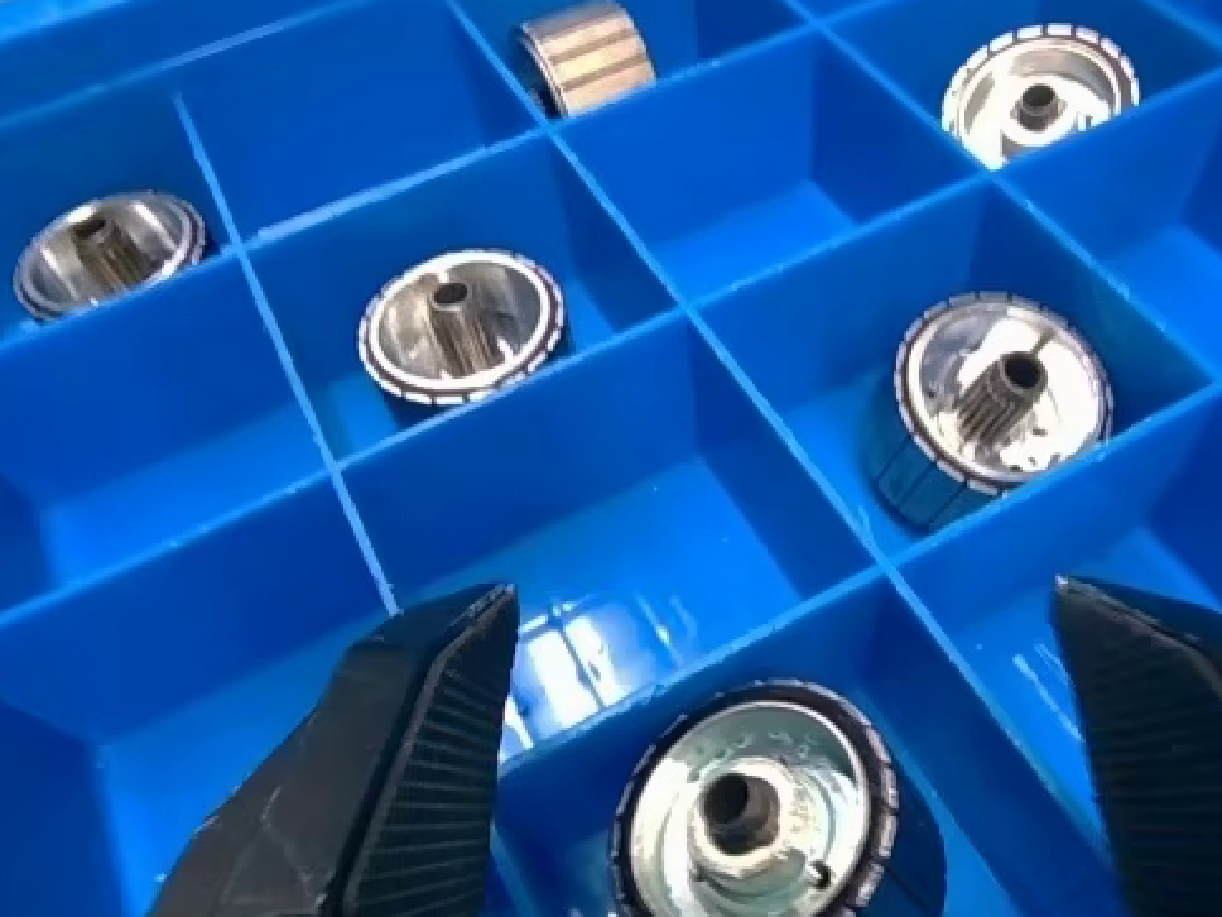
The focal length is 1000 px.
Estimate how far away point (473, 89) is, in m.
0.208
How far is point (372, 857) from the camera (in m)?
0.065
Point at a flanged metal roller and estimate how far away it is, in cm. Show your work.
Pixel: (117, 243)
Edge pixels: (12, 285), (196, 213)
Span in the image = √((196 - 12)² + (285 - 213)²) = 198 px
Physical span ≈ 3.4 cm
Distance from the camera = focal length · physical span / span in the image = 1000 · 3.4 / 198 = 17.2 cm
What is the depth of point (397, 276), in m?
0.179
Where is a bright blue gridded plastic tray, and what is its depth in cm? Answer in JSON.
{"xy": [157, 496], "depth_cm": 18.2}
